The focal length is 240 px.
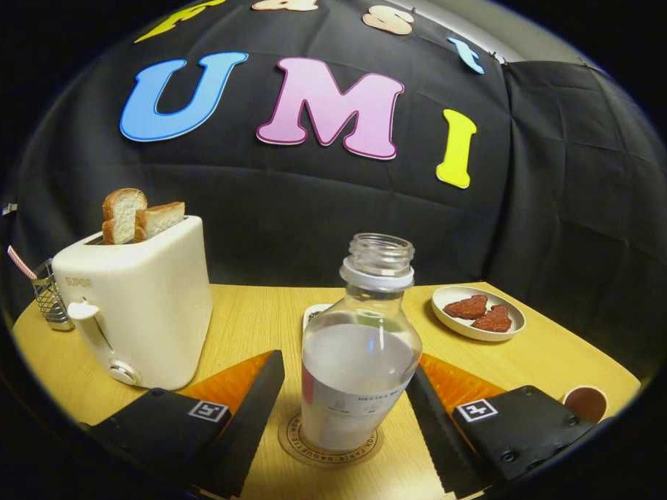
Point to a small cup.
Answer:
(586, 403)

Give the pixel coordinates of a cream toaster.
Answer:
(141, 306)

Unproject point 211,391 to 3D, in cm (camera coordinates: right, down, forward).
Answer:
(-6.1, 7.8, 8.5)

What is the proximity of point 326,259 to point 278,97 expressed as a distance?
18.55 inches

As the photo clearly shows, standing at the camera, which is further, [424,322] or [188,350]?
[424,322]

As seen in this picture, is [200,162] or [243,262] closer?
[200,162]

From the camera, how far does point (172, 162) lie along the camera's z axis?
1.315 feet

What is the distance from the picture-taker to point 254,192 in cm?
48.5

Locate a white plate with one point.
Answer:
[507,328]

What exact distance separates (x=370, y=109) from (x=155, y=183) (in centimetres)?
55.3

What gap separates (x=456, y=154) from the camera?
643 millimetres

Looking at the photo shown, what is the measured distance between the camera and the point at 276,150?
1.554ft

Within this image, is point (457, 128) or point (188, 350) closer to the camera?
point (188, 350)

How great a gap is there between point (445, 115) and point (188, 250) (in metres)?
0.802

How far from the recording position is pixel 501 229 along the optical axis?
2.769 feet

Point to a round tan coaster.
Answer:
[332, 459]

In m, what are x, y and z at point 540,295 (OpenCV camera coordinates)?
(0.851, 0.208, 0.691)

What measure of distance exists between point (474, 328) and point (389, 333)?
335 millimetres

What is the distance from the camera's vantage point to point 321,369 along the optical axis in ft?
0.314

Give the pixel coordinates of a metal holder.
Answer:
[49,297]

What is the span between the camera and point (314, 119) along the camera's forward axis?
47.6cm

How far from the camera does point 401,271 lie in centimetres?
9.9
